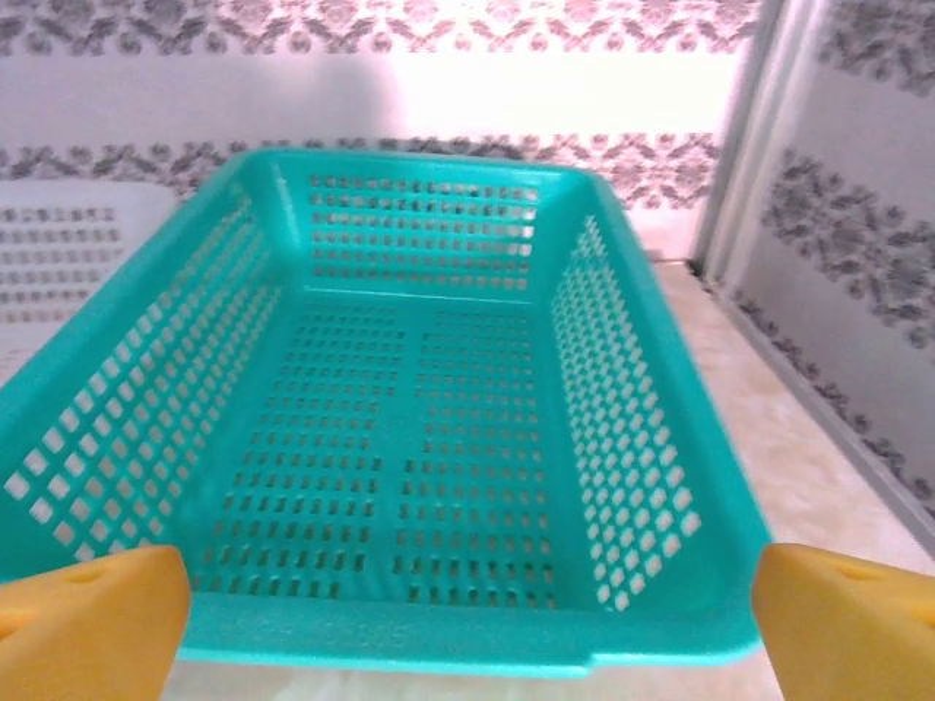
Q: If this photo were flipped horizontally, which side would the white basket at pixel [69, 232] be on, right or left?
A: right
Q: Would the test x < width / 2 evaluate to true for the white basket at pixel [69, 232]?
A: yes
